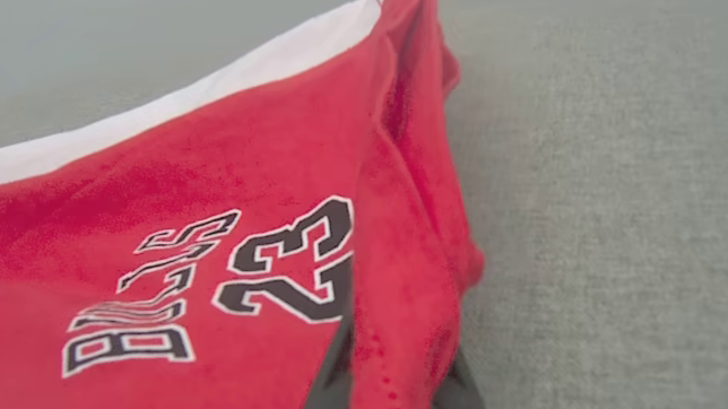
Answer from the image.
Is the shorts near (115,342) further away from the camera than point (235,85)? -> No
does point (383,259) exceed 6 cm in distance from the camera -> Yes
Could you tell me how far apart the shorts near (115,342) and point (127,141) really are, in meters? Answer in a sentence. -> Measured in 3D, the distance from the shorts near (115,342) to point (127,141) is 0.073 m.
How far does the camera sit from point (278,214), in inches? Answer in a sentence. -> Point (278,214) lies at roughly 5.5 in from the camera.
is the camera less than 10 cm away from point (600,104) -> No
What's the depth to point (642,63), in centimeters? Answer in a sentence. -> From where the picture was taken, point (642,63) is about 16.6 cm away.
